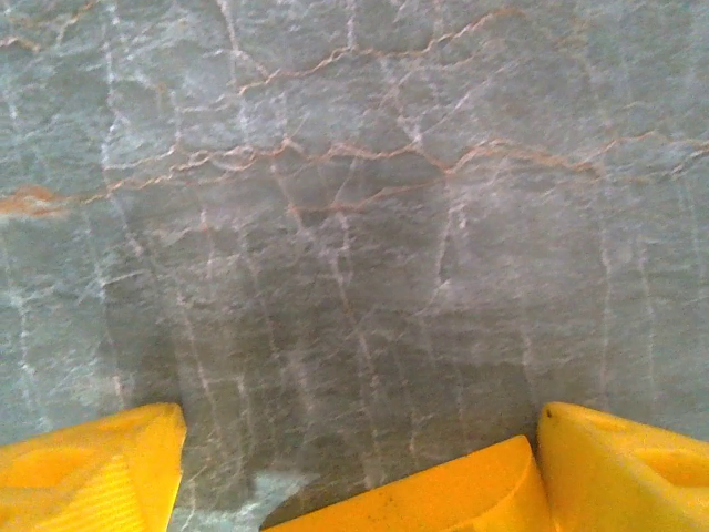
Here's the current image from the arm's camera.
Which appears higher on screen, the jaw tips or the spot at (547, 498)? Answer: the jaw tips
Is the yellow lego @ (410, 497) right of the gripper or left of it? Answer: right
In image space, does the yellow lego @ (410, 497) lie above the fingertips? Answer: no
